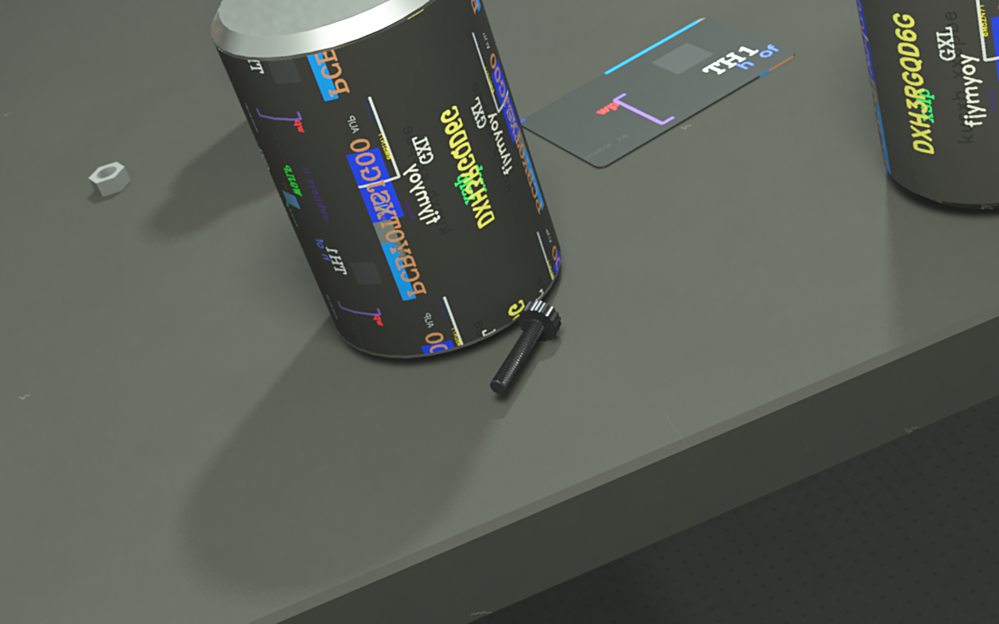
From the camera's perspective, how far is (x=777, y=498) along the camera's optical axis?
1.748 meters

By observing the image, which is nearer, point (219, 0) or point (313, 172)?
point (313, 172)

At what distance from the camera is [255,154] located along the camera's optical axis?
0.619 m

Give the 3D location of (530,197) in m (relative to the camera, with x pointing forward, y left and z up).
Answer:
(0.471, -0.009, 0.033)

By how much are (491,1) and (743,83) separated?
15.3 cm

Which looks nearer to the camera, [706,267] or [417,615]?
[417,615]

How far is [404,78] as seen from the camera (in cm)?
42.5

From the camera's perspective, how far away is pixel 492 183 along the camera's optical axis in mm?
454

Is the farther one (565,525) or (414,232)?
(414,232)

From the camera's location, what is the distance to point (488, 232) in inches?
18.02

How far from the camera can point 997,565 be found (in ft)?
5.208

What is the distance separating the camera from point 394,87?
1.394ft

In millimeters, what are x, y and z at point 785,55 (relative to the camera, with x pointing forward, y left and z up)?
(563, -100, 89)

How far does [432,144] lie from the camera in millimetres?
437

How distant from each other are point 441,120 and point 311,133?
0.115 feet

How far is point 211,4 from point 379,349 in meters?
0.336

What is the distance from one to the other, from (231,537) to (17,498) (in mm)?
83
